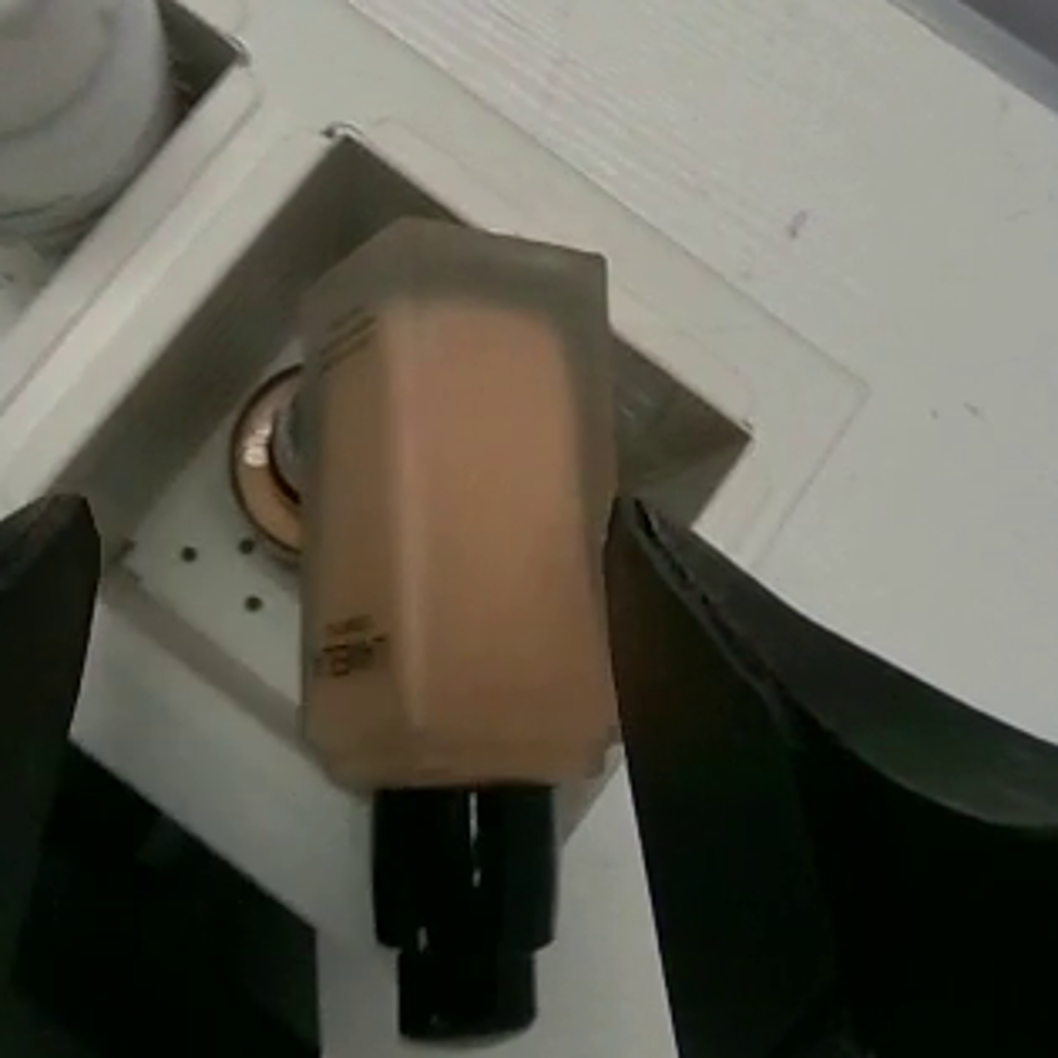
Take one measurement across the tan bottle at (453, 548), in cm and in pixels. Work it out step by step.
Physical size ≈ 9.8 cm
Opposite edges: (450, 226), (460, 1035)
Apparent size = √((460 - 450)² + (1035 - 226)²) = 809 px
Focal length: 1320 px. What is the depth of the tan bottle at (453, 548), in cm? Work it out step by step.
Depth = focal length × physical size / apparent size = 1320 × 9.8 / 809 = 16.0 cm
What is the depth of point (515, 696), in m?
0.156
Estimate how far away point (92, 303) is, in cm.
18.3
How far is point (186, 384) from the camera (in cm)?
20.2
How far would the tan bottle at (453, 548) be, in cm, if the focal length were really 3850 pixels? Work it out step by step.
Depth = focal length × physical size / apparent size = 3850 × 9.8 / 809 = 46.6 cm
